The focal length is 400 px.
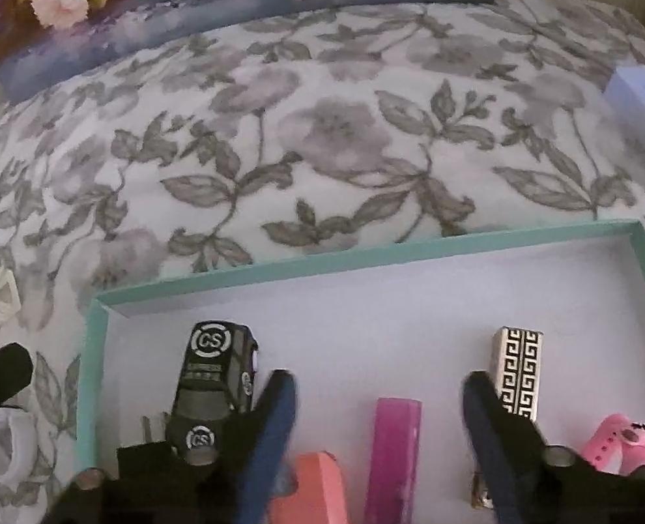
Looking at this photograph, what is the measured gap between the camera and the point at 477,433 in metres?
0.090

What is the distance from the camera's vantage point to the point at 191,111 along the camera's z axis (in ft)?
0.934

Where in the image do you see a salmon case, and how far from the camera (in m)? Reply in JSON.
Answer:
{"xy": [313, 517], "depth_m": 0.135}

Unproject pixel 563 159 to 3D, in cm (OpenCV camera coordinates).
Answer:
(14.9, -6.7, 21.4)

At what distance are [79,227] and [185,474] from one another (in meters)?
0.244

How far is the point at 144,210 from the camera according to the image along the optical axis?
0.247 meters

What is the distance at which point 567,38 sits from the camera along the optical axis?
10.68 inches

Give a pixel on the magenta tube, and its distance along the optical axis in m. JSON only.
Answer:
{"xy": [390, 473], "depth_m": 0.148}

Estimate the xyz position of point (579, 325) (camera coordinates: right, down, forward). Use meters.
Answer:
(0.126, 0.031, 0.167)

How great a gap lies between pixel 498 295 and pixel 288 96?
0.647ft

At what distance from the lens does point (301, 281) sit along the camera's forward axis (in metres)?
0.190

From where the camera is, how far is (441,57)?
0.271 metres

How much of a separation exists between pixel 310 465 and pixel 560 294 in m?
0.144

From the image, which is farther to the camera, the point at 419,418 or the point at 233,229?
the point at 233,229

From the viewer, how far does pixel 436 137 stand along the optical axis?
0.768 ft

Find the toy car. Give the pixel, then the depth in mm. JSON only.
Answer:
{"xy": [215, 378], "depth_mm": 154}

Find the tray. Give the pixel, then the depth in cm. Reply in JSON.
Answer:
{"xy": [369, 257], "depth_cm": 17.8}

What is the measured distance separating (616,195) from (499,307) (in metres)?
0.118

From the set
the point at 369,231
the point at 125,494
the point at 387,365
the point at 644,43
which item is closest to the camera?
the point at 125,494

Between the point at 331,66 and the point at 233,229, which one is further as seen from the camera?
the point at 331,66

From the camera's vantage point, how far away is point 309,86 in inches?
10.77

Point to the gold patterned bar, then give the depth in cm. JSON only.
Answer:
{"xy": [515, 368], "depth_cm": 15.2}
